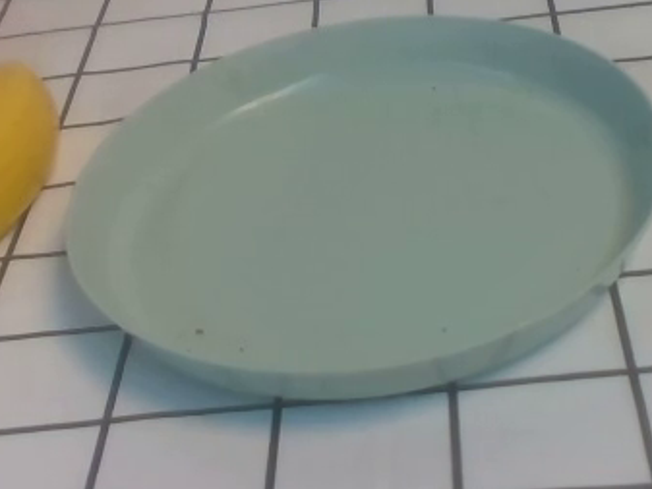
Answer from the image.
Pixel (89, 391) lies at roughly 357 millimetres from the camera.
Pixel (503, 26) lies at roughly 445 millimetres from the camera.
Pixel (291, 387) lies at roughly 325 millimetres from the camera.
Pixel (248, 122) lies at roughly 448 millimetres from the camera.
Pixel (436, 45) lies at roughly 456 millimetres from the camera.
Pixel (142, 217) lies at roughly 409 millimetres from the camera.
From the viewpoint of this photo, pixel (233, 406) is 341 millimetres away.
